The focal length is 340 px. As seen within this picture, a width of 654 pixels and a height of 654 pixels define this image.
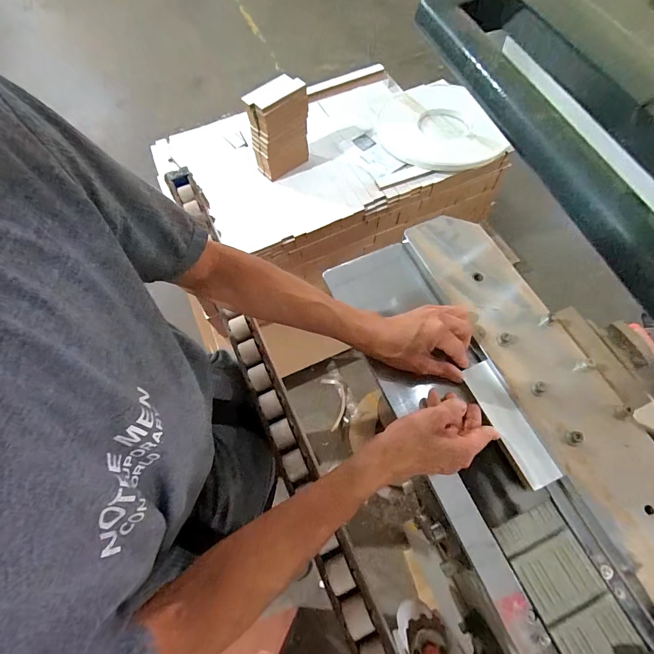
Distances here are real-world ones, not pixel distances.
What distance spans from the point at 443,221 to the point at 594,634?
51.0 centimetres

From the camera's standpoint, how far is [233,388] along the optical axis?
465mm

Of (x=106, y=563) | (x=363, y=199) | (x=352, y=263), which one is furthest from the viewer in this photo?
(x=363, y=199)

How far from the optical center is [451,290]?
46.7 cm

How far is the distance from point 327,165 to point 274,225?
26.4 cm

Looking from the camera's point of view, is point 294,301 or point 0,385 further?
point 294,301

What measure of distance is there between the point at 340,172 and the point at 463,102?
0.440 metres

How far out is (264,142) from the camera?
97.6 cm

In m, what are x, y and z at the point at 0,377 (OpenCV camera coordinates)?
(-0.155, 0.024, 0.162)

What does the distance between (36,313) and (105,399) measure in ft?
0.207

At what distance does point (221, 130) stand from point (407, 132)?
0.668 meters

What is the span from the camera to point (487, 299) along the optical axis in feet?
1.521

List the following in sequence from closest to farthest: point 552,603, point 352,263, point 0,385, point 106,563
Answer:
1. point 0,385
2. point 106,563
3. point 552,603
4. point 352,263

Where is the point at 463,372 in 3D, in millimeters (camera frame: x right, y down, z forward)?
(171, 57, 425)

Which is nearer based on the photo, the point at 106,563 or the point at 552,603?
the point at 106,563

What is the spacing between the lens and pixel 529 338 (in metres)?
0.439

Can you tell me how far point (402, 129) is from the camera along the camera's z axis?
1.159 m

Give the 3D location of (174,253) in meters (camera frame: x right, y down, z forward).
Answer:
(-0.146, -0.070, 0.331)

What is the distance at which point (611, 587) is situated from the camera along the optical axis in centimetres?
34.2

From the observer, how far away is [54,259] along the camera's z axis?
0.667 feet

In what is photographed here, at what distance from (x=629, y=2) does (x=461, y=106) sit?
39.96 inches

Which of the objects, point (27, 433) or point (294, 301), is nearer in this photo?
point (27, 433)

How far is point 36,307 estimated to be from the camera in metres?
0.184
